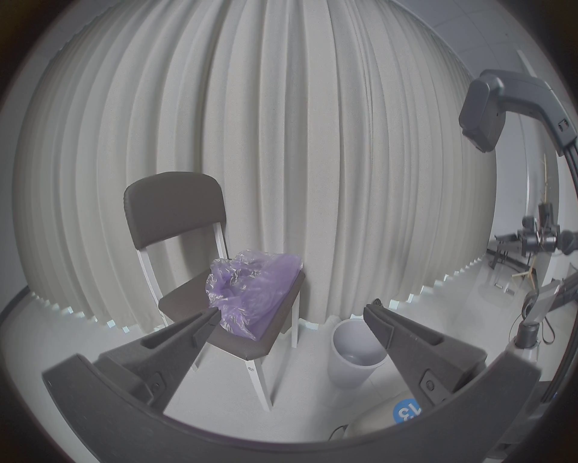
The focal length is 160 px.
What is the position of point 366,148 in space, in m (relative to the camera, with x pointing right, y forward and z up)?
(0.330, 0.568, 0.356)

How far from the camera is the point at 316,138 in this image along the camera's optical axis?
0.592 meters

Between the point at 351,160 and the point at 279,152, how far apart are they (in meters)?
0.345

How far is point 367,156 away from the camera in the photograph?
0.575m

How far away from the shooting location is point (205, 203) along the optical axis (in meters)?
0.554

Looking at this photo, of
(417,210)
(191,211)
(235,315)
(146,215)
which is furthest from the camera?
(417,210)

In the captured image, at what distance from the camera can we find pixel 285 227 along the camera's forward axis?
60.3 centimetres

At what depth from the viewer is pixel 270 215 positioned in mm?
643

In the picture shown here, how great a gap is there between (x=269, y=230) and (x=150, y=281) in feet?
1.573

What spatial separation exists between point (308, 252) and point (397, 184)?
1.848 feet

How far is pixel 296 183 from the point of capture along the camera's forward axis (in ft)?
1.999

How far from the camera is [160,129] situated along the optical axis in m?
0.450

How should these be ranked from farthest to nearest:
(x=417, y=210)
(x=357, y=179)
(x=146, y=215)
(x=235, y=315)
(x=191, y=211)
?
(x=417, y=210)
(x=357, y=179)
(x=191, y=211)
(x=146, y=215)
(x=235, y=315)

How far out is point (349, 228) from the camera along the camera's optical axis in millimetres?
730

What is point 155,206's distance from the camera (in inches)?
14.44

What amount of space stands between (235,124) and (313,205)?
0.477 meters

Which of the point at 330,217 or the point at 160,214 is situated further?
the point at 330,217

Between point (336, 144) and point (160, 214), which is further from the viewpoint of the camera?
point (336, 144)

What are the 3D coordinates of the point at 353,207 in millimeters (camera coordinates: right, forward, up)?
(304, 695, 118)

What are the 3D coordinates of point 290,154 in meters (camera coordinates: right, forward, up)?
(0.008, 0.547, 0.293)

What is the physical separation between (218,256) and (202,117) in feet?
2.116

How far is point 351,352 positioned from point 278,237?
0.650m

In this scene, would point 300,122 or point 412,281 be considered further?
point 412,281
